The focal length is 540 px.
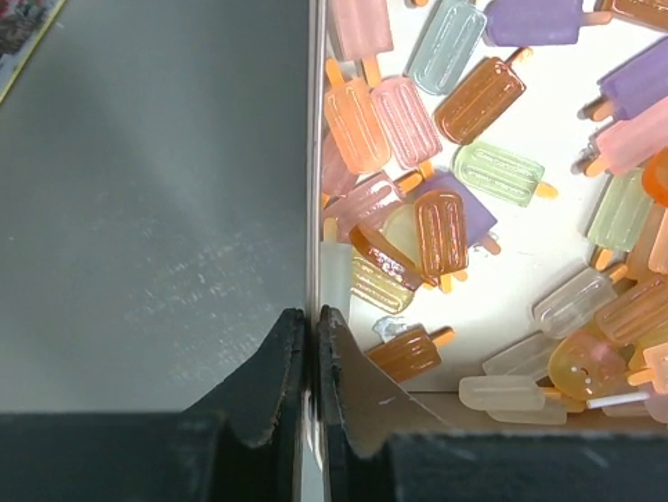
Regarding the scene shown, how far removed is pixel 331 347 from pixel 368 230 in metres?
0.066

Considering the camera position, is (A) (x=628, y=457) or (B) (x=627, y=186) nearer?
(A) (x=628, y=457)

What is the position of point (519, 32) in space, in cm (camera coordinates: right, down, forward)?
(5.4, -6.4, 15.9)

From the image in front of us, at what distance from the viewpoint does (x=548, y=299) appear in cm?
18.3

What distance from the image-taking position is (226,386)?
0.299 ft

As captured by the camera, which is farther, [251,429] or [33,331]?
[33,331]

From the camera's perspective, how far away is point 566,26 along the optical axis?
15.9cm

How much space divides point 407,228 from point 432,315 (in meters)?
0.032

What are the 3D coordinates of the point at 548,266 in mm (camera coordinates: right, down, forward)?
(70, 5, 181)

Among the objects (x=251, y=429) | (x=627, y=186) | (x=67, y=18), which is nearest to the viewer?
(x=251, y=429)

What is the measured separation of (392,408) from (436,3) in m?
0.121

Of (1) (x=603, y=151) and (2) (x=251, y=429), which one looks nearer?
(2) (x=251, y=429)

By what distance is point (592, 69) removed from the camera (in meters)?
0.164

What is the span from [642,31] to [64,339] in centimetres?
21.0

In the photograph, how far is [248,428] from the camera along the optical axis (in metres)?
0.071

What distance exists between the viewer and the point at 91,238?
175 millimetres

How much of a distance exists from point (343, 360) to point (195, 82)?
10.3 cm

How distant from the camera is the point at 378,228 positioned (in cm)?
17.2

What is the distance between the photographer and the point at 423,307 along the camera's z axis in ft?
0.598

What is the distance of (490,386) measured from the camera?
0.187 meters

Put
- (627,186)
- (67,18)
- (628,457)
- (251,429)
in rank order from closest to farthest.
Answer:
(628,457) → (251,429) → (67,18) → (627,186)

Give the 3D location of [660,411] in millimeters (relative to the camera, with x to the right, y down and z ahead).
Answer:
(110, 54, 186)
